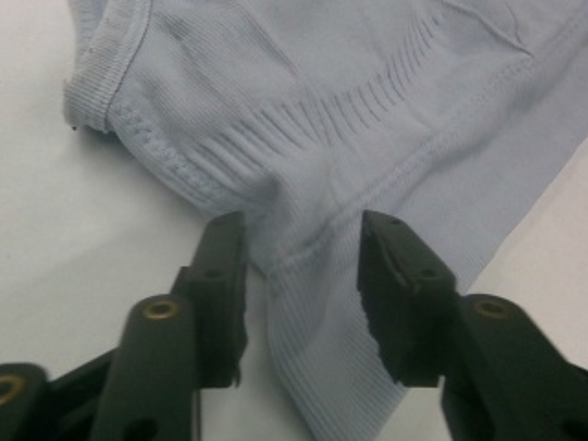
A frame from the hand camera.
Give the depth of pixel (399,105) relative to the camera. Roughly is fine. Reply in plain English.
Pixel (399,105) sits about 14 cm away.
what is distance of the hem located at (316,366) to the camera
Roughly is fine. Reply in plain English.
Depth: 10 cm.
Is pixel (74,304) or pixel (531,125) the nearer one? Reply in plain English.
Pixel (74,304) is closest.
